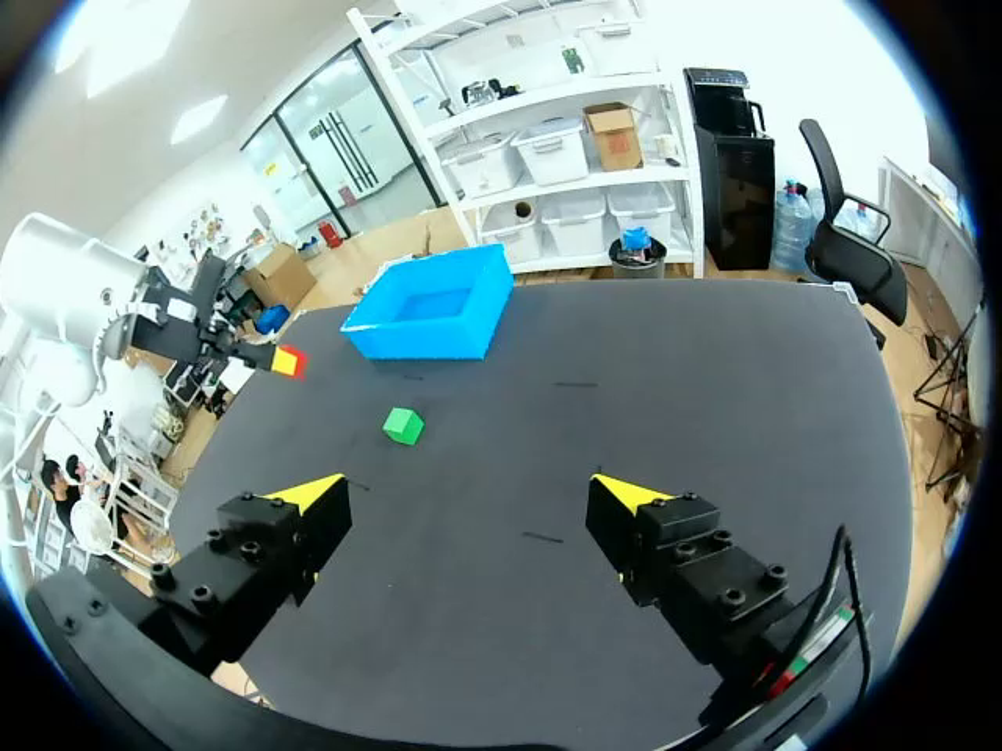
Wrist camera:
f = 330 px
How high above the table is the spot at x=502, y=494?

Its height is 0.0cm.

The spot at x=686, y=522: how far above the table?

Its height is 18.4cm.

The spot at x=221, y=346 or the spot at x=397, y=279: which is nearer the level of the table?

The spot at x=397, y=279 is lower.

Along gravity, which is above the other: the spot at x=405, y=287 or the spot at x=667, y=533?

It's the spot at x=667, y=533.

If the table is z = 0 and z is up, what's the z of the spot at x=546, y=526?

It's 0.0cm up.

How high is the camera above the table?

It's 27.4cm up.

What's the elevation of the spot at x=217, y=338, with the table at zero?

It's 22.1cm up.

